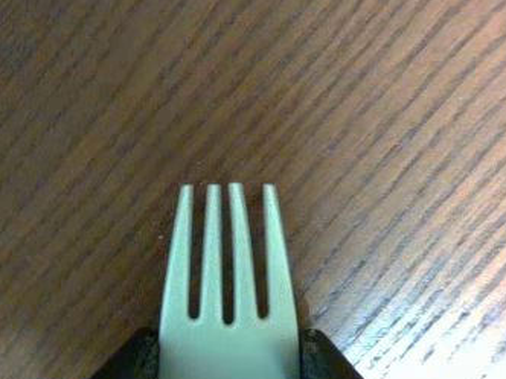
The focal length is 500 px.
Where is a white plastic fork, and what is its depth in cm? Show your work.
Position in the image: (229, 363)
Endpoints: (160, 323), (296, 323)
Span in pixels = 296 - 160 = 136 px
Physical span ≈ 2.5 cm
Distance from the camera = focal length · physical span / span in pixels = 500 · 2.5 / 136 = 9.2 cm
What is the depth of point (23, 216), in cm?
9.3
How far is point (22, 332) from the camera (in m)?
0.096
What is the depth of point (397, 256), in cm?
9.3
